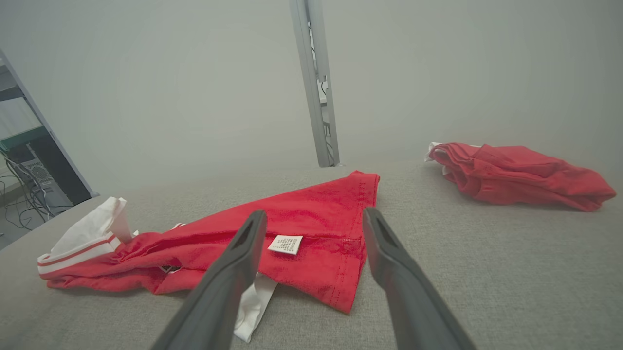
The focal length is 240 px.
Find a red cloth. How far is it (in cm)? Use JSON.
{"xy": [507, 175], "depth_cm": 24.5}
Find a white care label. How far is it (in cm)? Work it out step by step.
Position in the image: (286, 243)
Endpoints: (273, 240), (299, 245)
Size in pixels = √((299 − 273)² + (245 − 240)²) = 26 px
True size ≈ 2.5 cm
Depth = focal length × true size / size in pixels = 240 × 2.5 / 26 = 23.1 cm
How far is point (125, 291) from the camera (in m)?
0.25
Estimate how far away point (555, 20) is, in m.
0.51
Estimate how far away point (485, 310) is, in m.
0.17
